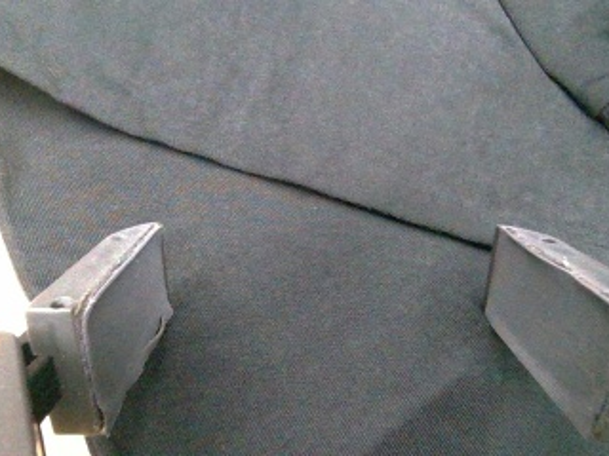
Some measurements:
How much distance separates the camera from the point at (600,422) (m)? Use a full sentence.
The z-distance from the camera to the point at (600,422) is 0.066 meters.
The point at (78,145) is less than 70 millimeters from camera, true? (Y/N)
N
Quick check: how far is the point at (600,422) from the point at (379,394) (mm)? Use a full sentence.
The distance from the point at (600,422) to the point at (379,394) is 37 millimeters.
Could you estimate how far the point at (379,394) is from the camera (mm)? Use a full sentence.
Measured from the camera, the point at (379,394) is 87 millimeters away.
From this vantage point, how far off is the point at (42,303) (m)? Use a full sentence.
The camera is separated from the point at (42,303) by 0.060 meters.
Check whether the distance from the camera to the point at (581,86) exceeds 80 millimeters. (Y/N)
Y
